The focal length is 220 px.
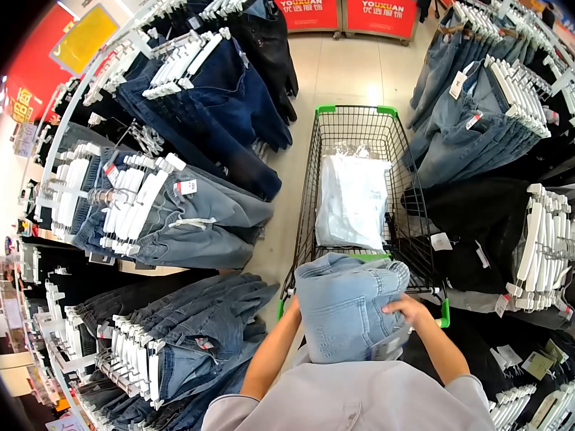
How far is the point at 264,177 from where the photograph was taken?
1408mm

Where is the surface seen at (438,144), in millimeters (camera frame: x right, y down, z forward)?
(702, -353, 819)

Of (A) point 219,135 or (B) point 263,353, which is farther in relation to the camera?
(A) point 219,135

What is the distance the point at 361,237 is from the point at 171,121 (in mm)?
955

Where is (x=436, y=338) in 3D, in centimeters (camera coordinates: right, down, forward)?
(32.8, 27.1, 34.8)

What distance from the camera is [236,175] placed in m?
1.399

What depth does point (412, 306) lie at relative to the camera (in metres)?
0.407

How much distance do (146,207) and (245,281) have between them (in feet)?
2.869

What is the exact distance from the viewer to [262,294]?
119.8 cm

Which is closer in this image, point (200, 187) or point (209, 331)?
point (209, 331)

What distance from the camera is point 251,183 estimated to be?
143.2cm

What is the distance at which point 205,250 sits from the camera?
96.7cm

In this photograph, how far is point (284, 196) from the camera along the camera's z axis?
5.265ft

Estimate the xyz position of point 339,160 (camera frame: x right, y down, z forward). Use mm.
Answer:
(224, -244, 922)

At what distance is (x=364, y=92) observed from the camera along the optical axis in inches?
64.90

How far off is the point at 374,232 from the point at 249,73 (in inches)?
34.87

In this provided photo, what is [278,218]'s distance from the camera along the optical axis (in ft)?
5.207

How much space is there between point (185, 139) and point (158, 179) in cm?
50.8

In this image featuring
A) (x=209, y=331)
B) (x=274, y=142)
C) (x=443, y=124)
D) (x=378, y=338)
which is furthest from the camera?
(x=274, y=142)

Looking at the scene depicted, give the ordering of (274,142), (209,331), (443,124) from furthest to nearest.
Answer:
(274,142), (443,124), (209,331)

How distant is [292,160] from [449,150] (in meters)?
1.170

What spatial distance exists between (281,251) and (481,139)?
139.2 centimetres

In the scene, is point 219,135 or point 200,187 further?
point 219,135
